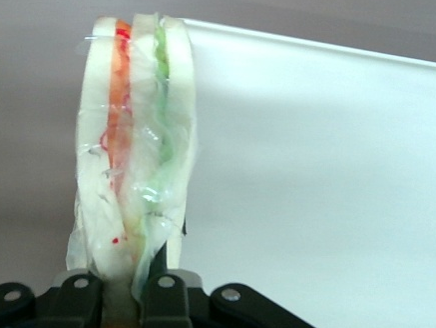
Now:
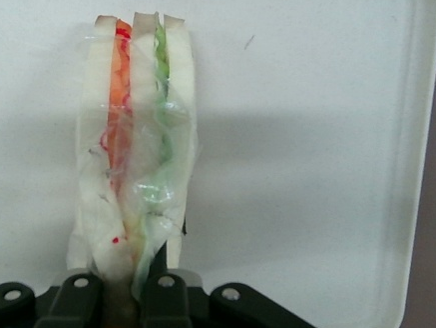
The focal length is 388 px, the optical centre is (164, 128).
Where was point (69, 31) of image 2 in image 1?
[330, 118]
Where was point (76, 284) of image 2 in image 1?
on the gripper
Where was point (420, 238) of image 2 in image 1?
out of view
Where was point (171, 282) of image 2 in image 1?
on the gripper
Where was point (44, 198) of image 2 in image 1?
[282, 230]
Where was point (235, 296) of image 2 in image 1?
on the gripper
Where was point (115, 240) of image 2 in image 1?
moved
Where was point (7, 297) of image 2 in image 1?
on the gripper
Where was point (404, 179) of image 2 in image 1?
out of view
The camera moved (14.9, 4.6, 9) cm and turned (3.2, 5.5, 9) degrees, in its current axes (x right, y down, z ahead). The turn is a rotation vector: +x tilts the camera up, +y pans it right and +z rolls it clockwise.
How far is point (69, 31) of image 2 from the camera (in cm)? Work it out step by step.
In image 1: (330, 118)
Lens distortion: small
Corrected for the turn = (330, 118) rotated by (-3.2, -5.5, -9) degrees = (286, 118)
Parallax in x = 286 - 69 = 217 px
Pixels from centre = 286 - 164 = 122 px
Depth = (focal length * move right - pixels from centre * move ahead) / parallax = (388 * 14.9 - 122 * 9) / 217 = (5781.2 - 1098) / 217 = 4683.2 / 217 = 21.6 cm
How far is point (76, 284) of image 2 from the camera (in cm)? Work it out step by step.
In image 1: it moves with the camera, so can't triangulate
Estimated depth ≈ 11.7 cm
